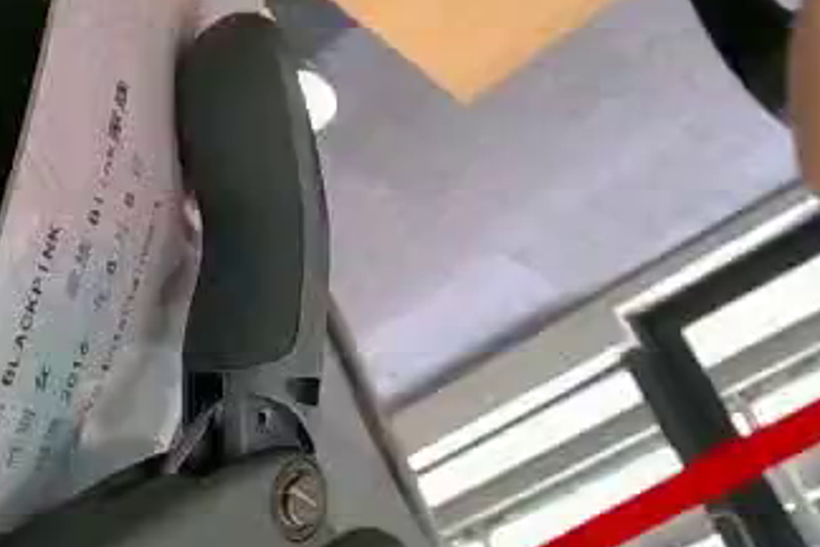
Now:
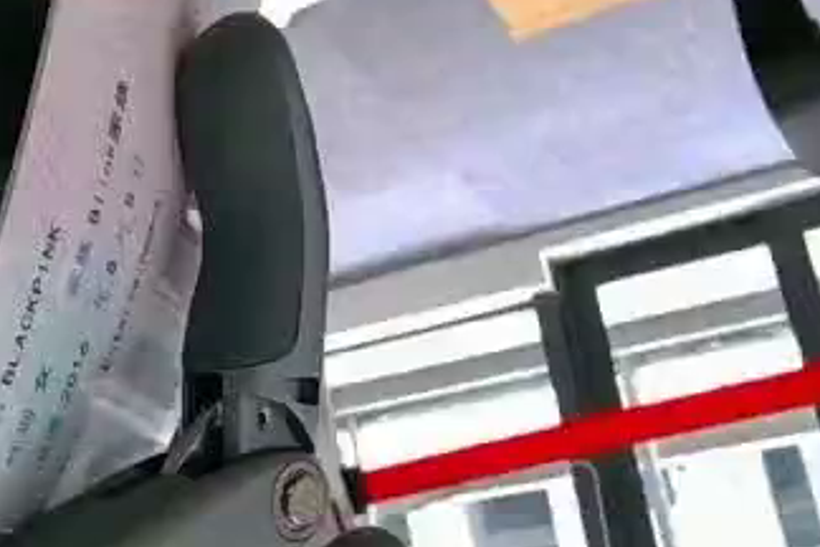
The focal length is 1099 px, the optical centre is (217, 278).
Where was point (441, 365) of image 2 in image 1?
[552, 450]
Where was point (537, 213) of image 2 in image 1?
[600, 273]
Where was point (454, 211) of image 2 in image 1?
[516, 292]
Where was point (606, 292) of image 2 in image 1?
[694, 334]
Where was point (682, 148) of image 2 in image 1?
[725, 171]
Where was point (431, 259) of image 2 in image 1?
[510, 347]
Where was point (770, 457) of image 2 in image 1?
out of view
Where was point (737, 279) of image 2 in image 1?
out of view
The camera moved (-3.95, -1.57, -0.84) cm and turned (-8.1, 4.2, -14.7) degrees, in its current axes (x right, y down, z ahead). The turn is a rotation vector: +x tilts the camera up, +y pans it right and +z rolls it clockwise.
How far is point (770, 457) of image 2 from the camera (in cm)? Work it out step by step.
In image 1: out of view, so can't triangulate
Estimated depth ≈ 293.7 cm
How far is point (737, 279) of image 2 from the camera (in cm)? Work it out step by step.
In image 1: out of view, so can't triangulate
Estimated depth ≈ 320.4 cm
